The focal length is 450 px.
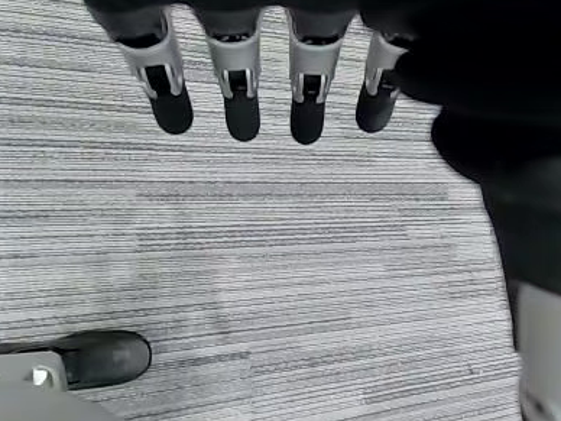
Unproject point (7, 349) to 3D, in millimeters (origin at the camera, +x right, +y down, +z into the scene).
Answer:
(-322, 166, 553)

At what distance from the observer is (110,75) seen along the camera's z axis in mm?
650

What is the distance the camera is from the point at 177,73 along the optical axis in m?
0.150

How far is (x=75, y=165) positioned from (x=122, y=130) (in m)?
0.076

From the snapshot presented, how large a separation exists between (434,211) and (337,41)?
0.698 m

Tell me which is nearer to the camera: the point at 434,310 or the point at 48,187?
the point at 48,187

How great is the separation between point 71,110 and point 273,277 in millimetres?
354

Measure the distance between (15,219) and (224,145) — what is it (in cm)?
28.5

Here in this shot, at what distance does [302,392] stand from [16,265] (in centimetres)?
41.3

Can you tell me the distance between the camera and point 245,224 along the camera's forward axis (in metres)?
0.667

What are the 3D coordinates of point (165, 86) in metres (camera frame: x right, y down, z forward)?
(-0.037, -0.040, 0.152)

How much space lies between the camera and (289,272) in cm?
67.5

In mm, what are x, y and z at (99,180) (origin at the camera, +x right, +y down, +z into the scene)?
(-238, -39, 619)

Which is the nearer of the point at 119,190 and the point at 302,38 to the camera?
the point at 302,38

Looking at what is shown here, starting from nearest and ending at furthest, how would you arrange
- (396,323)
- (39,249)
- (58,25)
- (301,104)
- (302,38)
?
(302,38) → (301,104) → (39,249) → (58,25) → (396,323)

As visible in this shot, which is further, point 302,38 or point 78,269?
point 78,269

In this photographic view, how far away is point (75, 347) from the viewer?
542 mm

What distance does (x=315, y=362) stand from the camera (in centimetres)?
66.2

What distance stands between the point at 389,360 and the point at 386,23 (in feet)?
2.333

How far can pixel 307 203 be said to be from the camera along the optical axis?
70.4 cm

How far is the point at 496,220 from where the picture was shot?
0.043m

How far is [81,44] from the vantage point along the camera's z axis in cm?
64.7

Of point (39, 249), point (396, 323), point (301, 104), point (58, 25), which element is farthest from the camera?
point (396, 323)
